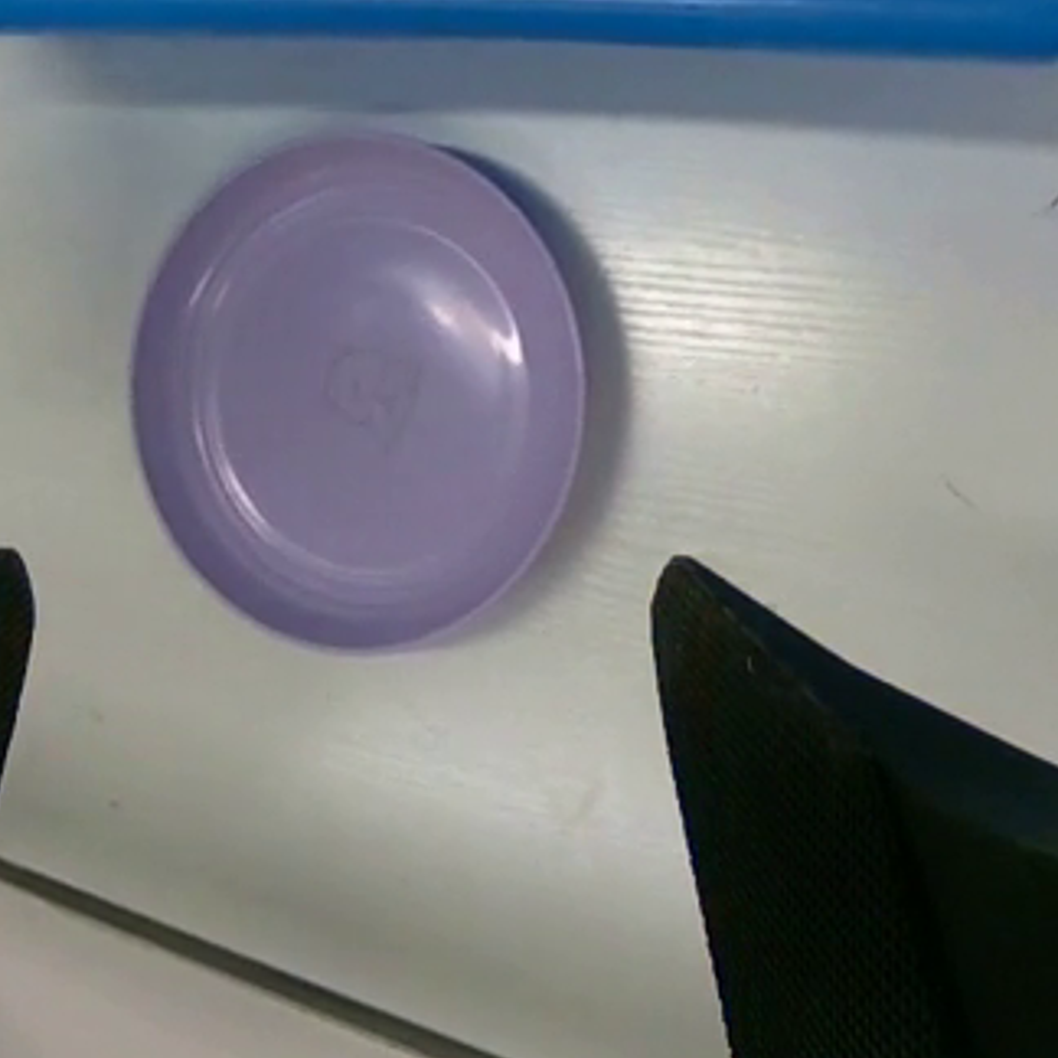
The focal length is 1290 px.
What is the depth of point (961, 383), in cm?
41.2
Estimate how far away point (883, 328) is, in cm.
42.3
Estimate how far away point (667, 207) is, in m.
0.455
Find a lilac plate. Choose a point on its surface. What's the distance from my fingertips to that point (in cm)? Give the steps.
Where the fingertips would meet: at (337, 577), depth ≈ 14.9 cm
Lilac plate: at (354, 347), depth ≈ 51.0 cm
Forward = object depth - fingertip depth = 51.0 - 14.9 = 36.1 cm
Right of the fingertips ≈ -0.8 cm
Down from the fingertips ≈ -4.5 cm
Total distance = √(forward² + right² + down²) = √(36.1² + (-0.8)² + (-4.5)²) = 36.4 cm
